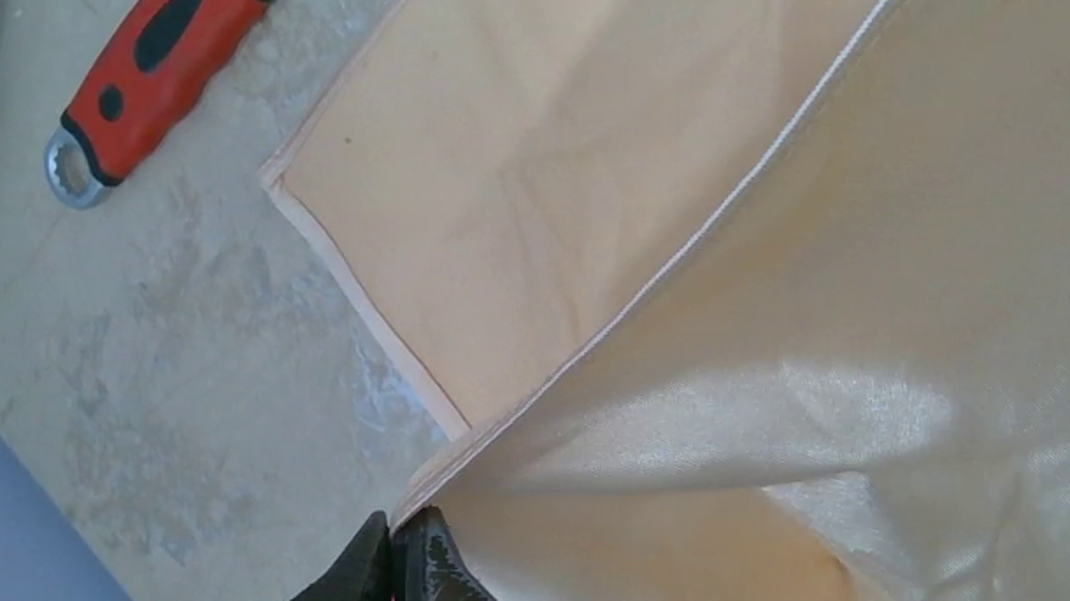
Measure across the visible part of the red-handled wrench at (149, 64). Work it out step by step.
Real size ~ 3.6 cm
Opposite edges: (113, 36), (196, 100)
Size in pixels = sqrt((196 - 113)**2 + (100 - 36)**2) = 105 px
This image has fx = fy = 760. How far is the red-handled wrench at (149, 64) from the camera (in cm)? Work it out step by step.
Distance from the camera = focal length * real size / size in pixels = 760 * 3.6 / 105 = 26.1 cm
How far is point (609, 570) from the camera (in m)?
0.239
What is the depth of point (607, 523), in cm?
23.9
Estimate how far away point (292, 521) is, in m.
0.321
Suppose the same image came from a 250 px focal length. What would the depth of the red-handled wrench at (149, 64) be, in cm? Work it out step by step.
Distance from the camera = focal length * real size / size in pixels = 250 * 3.6 / 105 = 8.6 cm
